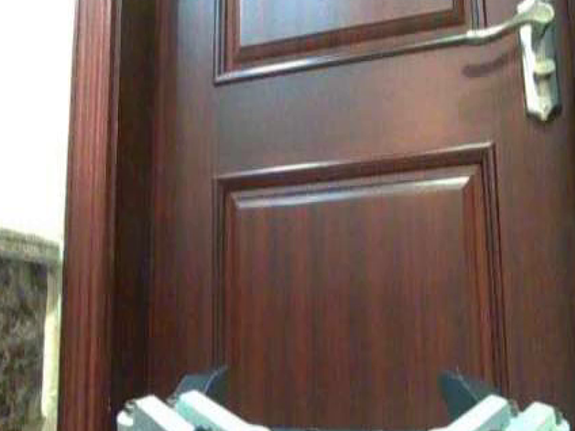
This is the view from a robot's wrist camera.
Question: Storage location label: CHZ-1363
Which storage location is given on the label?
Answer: The storage location is CHZ-1363.

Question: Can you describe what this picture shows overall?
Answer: A dark reddish-brown door with raised panels and a silver-coloured handle fills most of the view, with its frame and a pale wall on the left. The tips of a gripper reach in from the bottom edge. A patch of dark, mottled surface with a lighter border shows at the lower left.

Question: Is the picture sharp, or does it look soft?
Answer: It looks a little soft, without much fine detail.

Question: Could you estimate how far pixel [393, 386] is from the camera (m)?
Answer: Around 0.634 m.

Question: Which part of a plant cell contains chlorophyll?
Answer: The chloroplasts

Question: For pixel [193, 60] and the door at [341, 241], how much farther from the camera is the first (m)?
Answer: Something like 0.117 m.

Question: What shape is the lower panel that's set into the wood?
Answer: Rectangular

